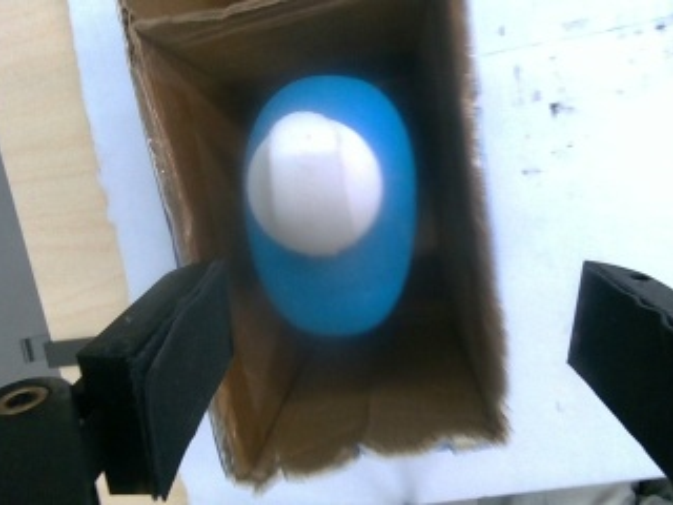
Prompt: Does point [631, 182] lie farther from the camera than the white cap? Return a boolean.
Response: True

Prompt: whether point [306, 276] is farther from the viewer than point [545, 194]
Return a boolean.
Response: False

